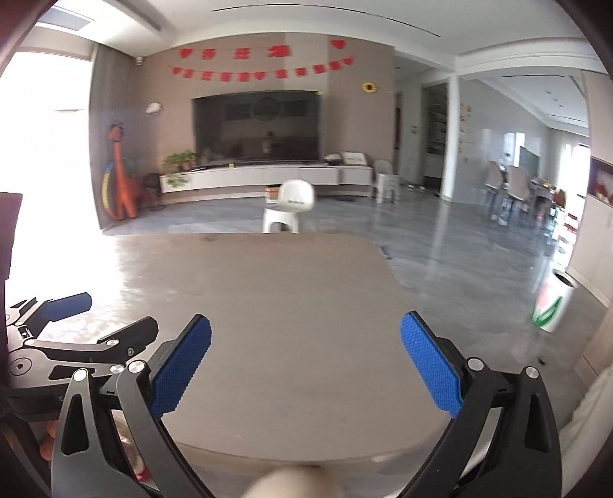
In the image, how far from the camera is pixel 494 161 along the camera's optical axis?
9.637 feet

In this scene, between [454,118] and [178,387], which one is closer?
[178,387]

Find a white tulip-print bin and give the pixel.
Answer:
(552, 306)

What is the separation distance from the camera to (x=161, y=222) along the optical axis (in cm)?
217.6

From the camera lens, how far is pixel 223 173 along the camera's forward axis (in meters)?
2.609

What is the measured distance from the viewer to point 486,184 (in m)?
3.018

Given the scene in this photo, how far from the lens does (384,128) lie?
277.4 centimetres

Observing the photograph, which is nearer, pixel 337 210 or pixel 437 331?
pixel 437 331

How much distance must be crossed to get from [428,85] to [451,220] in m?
2.820

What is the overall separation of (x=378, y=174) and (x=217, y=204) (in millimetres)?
2055

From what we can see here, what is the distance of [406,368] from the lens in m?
0.304

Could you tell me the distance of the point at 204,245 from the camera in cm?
68.1

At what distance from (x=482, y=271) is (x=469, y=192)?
2.658 meters

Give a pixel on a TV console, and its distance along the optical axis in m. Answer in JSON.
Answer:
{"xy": [267, 176], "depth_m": 2.680}

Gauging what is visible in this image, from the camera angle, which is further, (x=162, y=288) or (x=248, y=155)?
(x=248, y=155)

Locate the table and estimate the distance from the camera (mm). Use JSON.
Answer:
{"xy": [290, 306], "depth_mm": 444}

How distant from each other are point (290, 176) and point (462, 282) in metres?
2.173

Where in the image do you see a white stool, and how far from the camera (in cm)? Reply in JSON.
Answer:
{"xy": [290, 211], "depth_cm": 155.3}

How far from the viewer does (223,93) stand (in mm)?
2316

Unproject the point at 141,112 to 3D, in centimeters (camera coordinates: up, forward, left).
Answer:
(188.6, 217.6, 224.1)

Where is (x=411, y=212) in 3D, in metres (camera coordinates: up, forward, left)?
(0.480, 2.620, -1.257)
